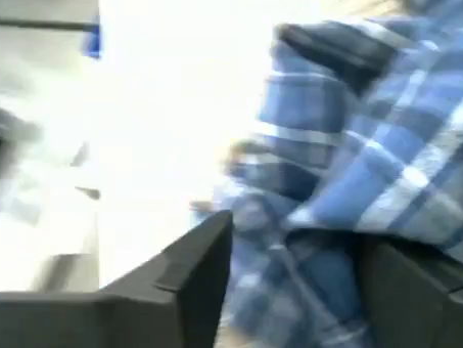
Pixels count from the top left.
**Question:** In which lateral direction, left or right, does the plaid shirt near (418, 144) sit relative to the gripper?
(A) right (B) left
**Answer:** A

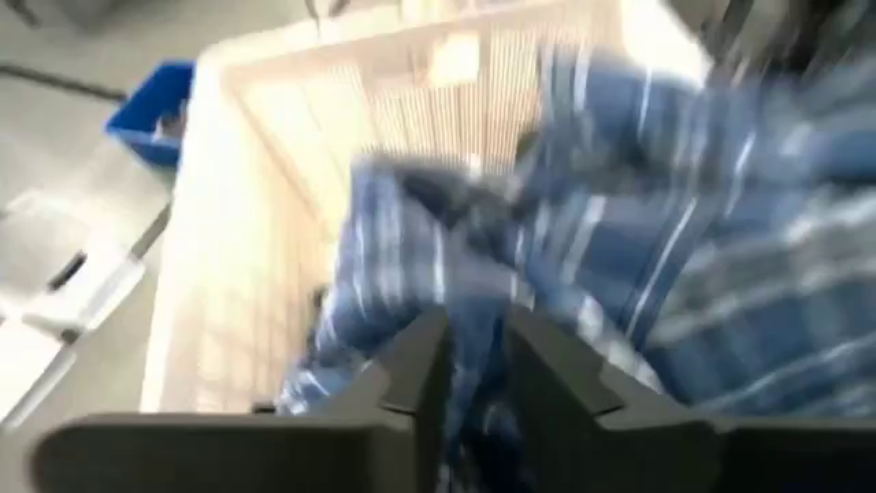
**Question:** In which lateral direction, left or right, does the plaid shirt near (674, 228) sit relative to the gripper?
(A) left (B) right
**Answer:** B

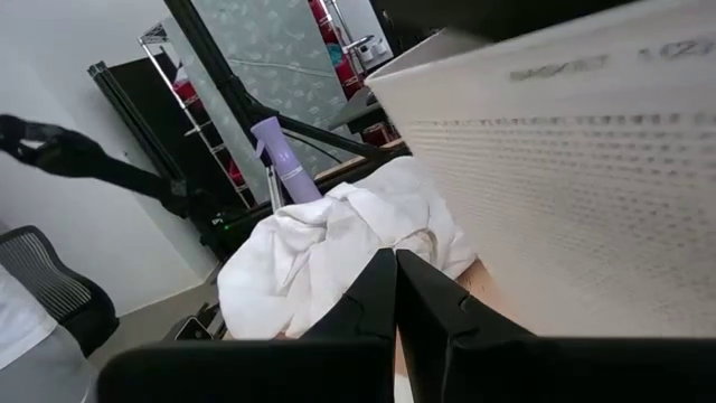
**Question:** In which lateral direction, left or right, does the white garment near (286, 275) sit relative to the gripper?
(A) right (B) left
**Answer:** B

